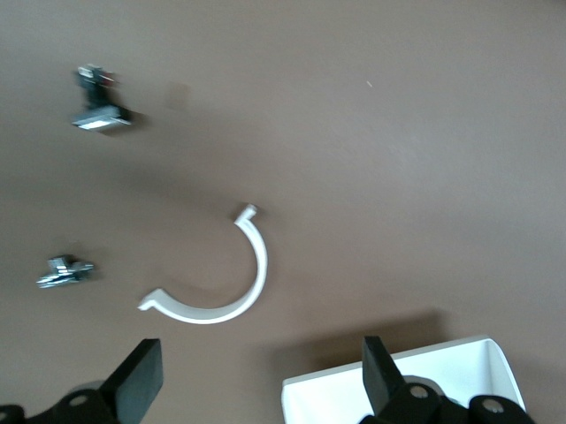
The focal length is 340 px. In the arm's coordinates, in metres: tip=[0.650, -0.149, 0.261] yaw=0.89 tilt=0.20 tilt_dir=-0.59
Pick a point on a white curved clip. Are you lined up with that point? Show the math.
White curved clip: at (157, 299)
Where the gripper would land: (272, 204)
Offset right in the image ≈ -0.150 m
Offset up in the image ≈ -0.116 m
Image right, in the arm's axes = (cos(yaw), sin(yaw)) = (cos(0.89), sin(0.89)) = (0.629, 0.777)
Image up, in the arm's axes = (-sin(yaw), cos(yaw)) = (-0.777, 0.629)
Move = offset right × image right + offset up × image up = -0.150 × (0.629, 0.777) + (-0.116) × (-0.777, 0.629) = (-0.004, -0.190) m
Goal = tip + move = (0.650, -0.149) + (-0.004, -0.190) = (0.646, -0.339) m
Distance to move = √((-0.004)² + (-0.190)²) = 0.190 m
Lined up (within 0.02 m)? 0.190 ≥ 0.02, so no
